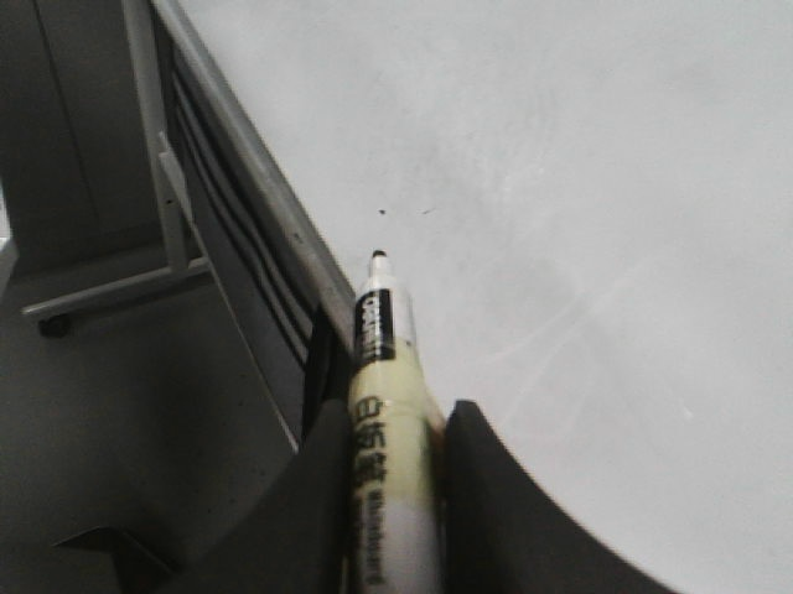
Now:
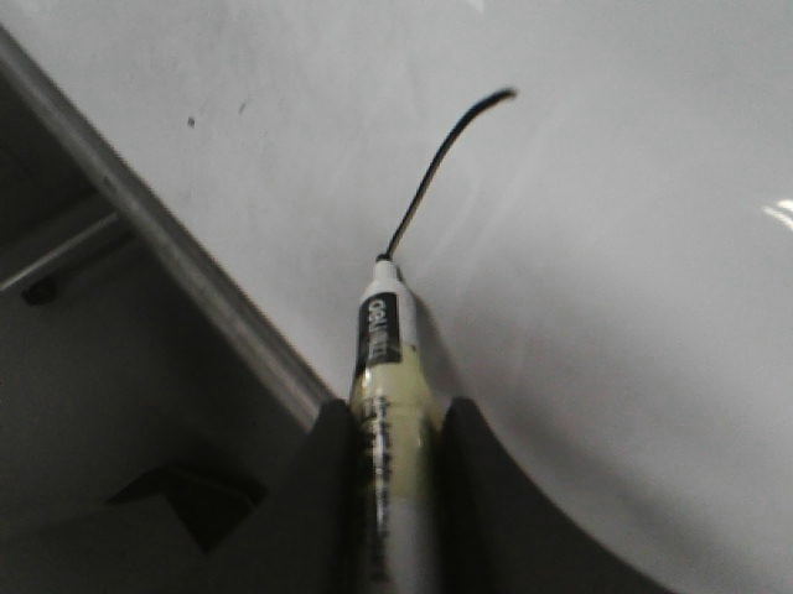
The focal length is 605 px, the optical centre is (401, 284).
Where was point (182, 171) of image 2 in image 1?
[363, 241]
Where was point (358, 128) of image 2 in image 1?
[512, 243]
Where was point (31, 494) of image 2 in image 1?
out of view
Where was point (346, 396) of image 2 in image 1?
hidden
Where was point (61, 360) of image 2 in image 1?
[50, 394]
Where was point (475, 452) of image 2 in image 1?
on the gripper
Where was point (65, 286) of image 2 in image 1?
[80, 327]
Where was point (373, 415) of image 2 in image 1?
moved
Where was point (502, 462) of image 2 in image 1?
on the gripper
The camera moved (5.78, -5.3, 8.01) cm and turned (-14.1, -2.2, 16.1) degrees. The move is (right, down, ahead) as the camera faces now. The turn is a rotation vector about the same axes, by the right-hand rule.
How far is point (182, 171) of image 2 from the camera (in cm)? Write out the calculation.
Match in image 1: (363, 241)
Lens distortion: small
Corrected for the turn = (363, 241) rotated by (14.1, 2.2, -16.1) degrees = (352, 98)
Disparity in x = 352 - 182 = 170 px
Pixels from centre = 352 - 401 = -49 px
Depth = (focal length * move right - pixels from centre * move ahead) / disparity = (605 * 5.78 - (-49) * 8.01) / 170 = (3496.9 - (-392.49)) / 170 = 3889.39 / 170 = 22.9 cm
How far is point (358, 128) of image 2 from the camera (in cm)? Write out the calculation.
Match in image 1: (512, 243)
Lens distortion: small
Corrected for the turn = (512, 243) rotated by (14.1, 2.2, -16.1) degrees = (504, 53)
Disparity in x = 504 - 358 = 146 px
Pixels from centre = 504 - 401 = 103 px
Depth = (focal length * move right - pixels from centre * move ahead) / disparity = (605 * 5.78 - 103 * 8.01) / 146 = (3496.9 - 825.03) / 146 = 2671.87 / 146 = 18.3 cm
